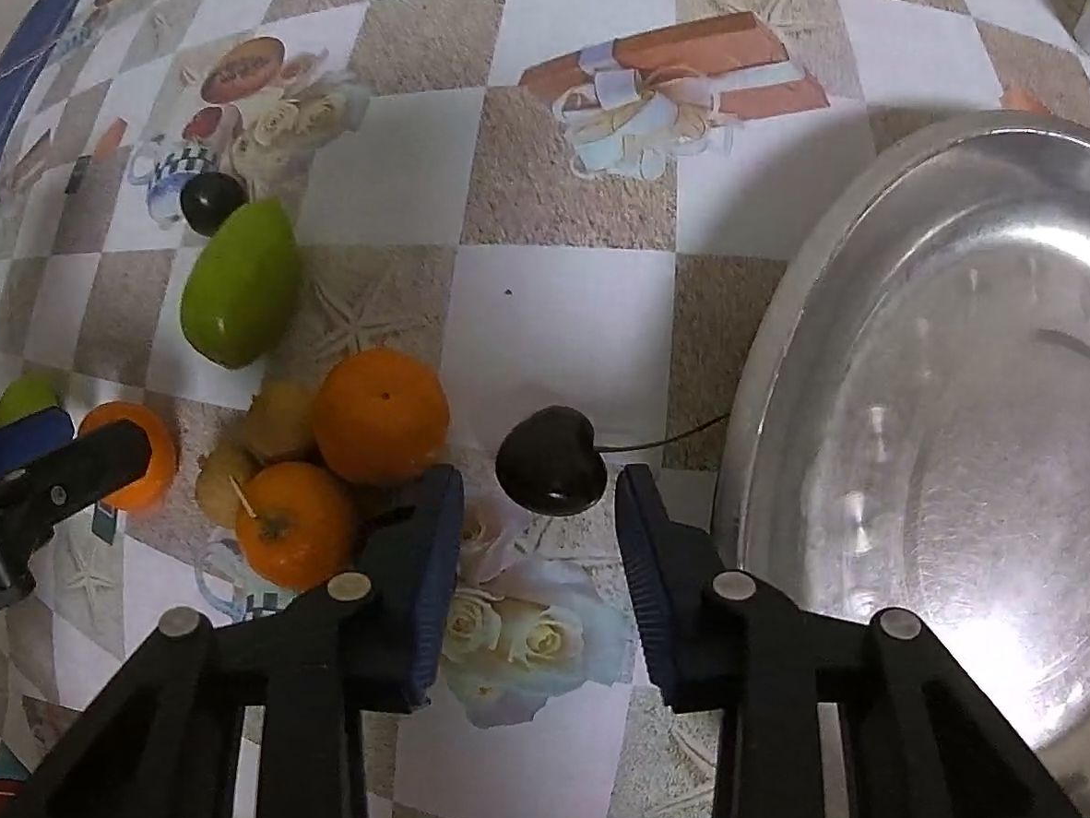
Laying a cloth over one half of the frame, right or left, which half leaves the part of the steel bowl at column 997, row 440 covered? right
Which way should the steel bowl at column 997, row 440 be pushed to move it toward the nearest side edge of the photo, left or right? right
